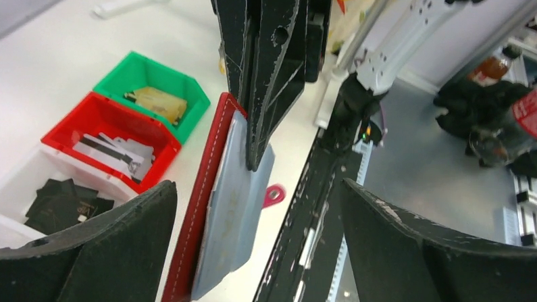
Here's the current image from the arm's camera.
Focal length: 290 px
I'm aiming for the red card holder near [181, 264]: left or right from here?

Left

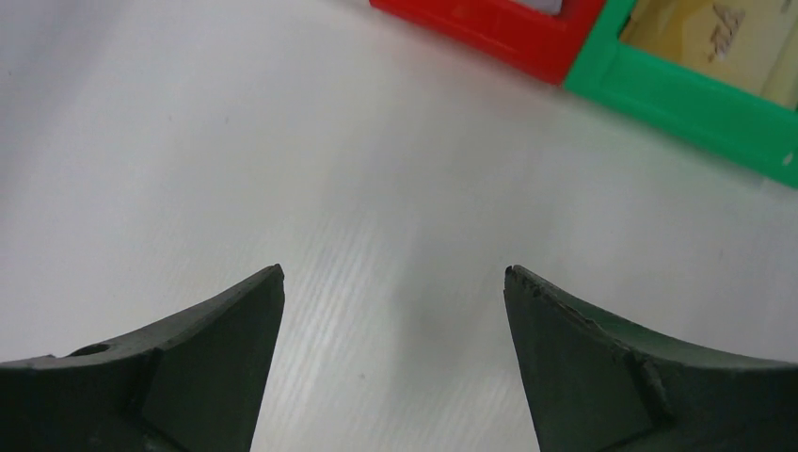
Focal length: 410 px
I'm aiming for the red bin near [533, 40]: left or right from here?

Right

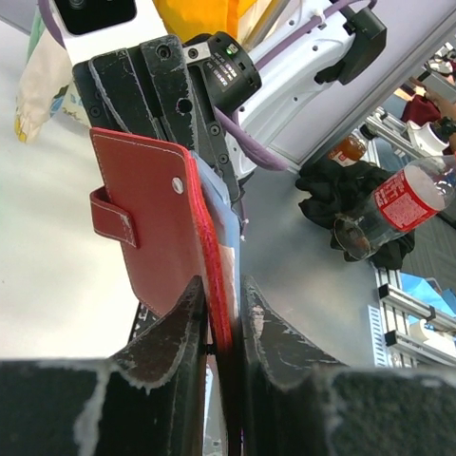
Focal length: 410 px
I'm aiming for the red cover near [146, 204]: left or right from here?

Left

